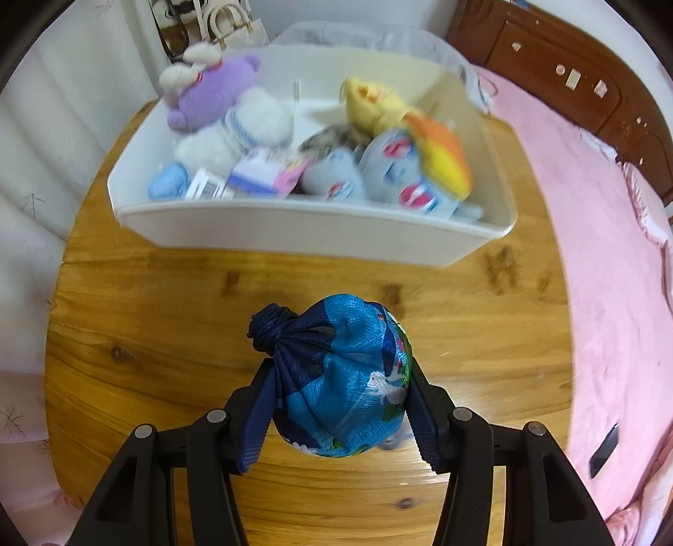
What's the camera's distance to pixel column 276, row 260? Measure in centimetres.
21.3 cm
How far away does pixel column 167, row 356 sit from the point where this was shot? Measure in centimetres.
17.9 cm
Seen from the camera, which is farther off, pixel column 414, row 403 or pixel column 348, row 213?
Pixel column 348, row 213
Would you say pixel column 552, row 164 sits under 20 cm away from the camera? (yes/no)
No
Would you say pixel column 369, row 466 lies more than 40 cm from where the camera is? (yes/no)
No
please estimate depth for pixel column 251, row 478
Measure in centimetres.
15.1 cm
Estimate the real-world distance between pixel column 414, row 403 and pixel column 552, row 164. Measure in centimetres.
71.5 cm
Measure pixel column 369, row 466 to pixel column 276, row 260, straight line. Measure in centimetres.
18.2 cm
